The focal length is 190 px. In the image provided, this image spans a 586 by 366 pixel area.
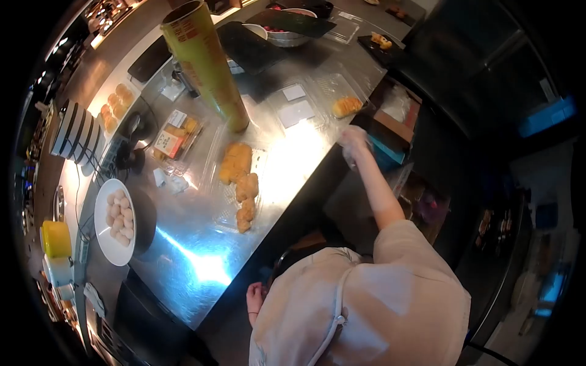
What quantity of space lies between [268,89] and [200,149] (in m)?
0.340

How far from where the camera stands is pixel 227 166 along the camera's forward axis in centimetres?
56.5

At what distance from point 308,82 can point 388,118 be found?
67.4 centimetres

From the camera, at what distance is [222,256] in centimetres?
54.4

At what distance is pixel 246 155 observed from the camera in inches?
22.35

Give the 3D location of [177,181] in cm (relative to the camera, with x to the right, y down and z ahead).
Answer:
(-43.5, -0.5, 56.3)

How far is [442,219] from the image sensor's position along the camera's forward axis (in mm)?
1089

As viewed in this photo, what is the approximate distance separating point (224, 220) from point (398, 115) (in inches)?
46.74

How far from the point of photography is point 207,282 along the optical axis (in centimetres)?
52.5

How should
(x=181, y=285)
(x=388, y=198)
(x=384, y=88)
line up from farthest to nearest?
(x=384, y=88), (x=181, y=285), (x=388, y=198)

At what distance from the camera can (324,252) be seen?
42.3 centimetres

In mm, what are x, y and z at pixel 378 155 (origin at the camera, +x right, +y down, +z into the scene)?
(605, -216, 1360)

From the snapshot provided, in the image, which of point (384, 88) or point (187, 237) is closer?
point (187, 237)

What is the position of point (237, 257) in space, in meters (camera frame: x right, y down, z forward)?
(-0.201, 0.238, 0.546)

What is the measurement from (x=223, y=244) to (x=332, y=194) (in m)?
1.040

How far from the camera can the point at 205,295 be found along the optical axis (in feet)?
1.689

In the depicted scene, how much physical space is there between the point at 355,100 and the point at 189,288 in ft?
3.033

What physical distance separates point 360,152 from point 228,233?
45.6 cm

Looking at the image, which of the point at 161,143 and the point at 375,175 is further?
the point at 161,143

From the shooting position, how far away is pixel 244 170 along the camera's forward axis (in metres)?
0.562

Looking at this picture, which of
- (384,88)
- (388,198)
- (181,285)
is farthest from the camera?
(384,88)

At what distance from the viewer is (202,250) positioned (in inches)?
21.44
